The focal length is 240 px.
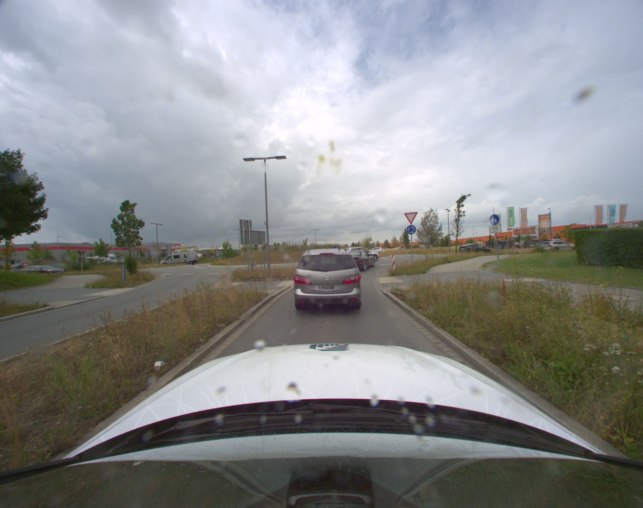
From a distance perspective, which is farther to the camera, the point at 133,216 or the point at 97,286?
the point at 133,216

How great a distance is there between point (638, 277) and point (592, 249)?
4.44 metres

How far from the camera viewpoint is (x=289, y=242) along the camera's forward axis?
125ft

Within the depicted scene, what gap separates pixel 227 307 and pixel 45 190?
1772 centimetres

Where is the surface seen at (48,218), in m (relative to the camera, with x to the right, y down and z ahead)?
(-16.47, -2.02, 14.30)

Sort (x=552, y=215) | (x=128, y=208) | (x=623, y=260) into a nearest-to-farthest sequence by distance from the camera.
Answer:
1. (x=623, y=260)
2. (x=128, y=208)
3. (x=552, y=215)

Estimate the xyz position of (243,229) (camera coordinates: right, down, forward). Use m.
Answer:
(-5.09, -1.42, 14.80)

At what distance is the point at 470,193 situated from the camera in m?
22.5

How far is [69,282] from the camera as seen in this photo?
15.6m

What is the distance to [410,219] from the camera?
15.0 metres

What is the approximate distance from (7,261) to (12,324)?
3745cm

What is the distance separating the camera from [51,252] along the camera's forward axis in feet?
213

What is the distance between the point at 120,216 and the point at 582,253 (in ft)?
97.2

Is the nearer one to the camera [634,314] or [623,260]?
[634,314]

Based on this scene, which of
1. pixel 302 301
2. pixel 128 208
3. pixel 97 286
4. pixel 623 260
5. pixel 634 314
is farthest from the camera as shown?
pixel 128 208

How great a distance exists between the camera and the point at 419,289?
20.0 feet

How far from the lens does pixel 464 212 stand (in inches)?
898

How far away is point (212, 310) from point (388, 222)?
12.8m

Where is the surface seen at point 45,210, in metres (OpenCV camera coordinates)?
(-16.39, -2.40, 14.07)

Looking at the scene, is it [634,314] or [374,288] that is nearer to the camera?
[634,314]

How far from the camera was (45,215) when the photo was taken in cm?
1414

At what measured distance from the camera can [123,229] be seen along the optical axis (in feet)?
61.4

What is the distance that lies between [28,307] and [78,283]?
943cm
